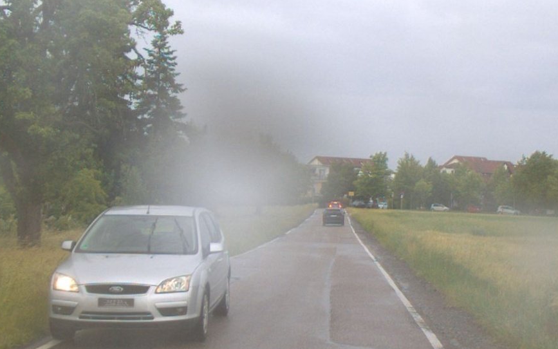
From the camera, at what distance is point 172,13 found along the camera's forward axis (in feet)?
85.2

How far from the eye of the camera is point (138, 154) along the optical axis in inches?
2891

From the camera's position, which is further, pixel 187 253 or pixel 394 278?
pixel 394 278

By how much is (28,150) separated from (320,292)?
1221cm

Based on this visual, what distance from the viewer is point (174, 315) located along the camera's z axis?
11.9 metres

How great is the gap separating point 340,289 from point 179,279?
24.9 ft

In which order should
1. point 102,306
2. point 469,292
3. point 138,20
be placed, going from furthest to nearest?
1. point 138,20
2. point 469,292
3. point 102,306

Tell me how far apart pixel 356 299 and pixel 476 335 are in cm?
482

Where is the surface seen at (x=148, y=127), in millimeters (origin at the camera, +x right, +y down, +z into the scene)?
(-9796, -3350, 80018)

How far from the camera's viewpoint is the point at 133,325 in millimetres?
11746

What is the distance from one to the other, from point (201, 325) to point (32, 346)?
190cm

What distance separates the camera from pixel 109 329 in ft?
38.9

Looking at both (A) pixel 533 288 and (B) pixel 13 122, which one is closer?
(A) pixel 533 288

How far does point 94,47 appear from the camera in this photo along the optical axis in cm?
2575

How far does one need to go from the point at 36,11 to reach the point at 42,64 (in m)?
1.64

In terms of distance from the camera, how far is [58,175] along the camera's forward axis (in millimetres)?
28159

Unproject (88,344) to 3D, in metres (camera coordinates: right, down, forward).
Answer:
(-2.12, 1.82, 11.80)

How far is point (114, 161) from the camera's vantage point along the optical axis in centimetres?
7250

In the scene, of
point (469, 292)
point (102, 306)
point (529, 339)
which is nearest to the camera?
point (529, 339)

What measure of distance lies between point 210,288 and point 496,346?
340 centimetres

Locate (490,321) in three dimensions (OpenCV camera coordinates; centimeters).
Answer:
(273, 180, 1318)

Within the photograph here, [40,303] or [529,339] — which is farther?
[40,303]

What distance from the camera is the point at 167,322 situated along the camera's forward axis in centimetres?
1192
